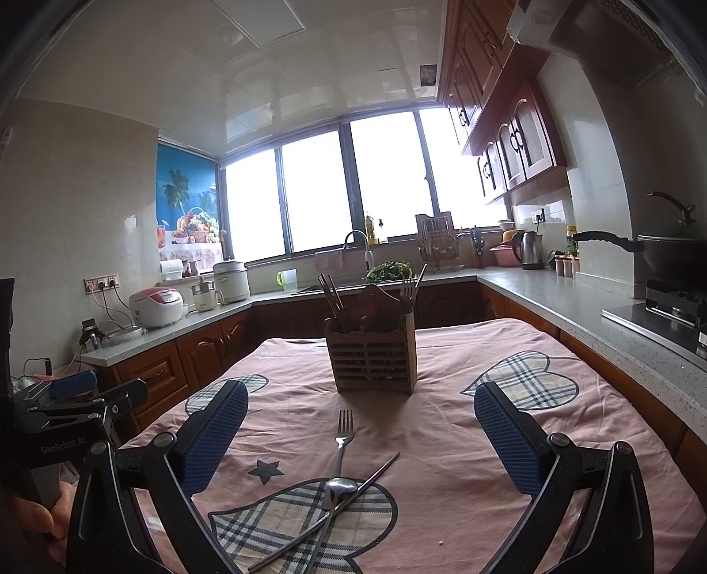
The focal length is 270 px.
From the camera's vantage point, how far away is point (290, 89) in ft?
4.82

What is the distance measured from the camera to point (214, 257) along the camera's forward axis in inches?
90.76

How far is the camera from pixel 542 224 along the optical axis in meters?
1.42

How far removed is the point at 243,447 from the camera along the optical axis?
323mm

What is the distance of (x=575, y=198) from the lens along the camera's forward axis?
72.9 centimetres

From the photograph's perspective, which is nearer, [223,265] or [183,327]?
[183,327]

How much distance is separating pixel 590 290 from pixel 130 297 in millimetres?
2128

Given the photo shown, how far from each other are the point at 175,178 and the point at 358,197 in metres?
1.62

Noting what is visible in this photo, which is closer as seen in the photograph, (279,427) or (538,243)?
(279,427)

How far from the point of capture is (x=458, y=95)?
1352mm

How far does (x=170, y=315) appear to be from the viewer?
1.21 meters

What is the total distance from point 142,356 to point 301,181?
6.544 ft

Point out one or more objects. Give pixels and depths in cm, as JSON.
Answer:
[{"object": "bench cloth", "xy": [442, 441], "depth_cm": 30.0}, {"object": "wooden holder", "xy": [371, 361], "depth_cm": 45.6}]

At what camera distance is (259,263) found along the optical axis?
232.0cm

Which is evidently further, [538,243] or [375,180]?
[375,180]

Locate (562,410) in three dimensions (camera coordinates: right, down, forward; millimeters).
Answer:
(276, 146, 273)

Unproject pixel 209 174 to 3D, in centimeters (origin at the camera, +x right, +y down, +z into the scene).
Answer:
(-149.1, -128.5, 219.4)

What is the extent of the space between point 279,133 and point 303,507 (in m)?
2.76
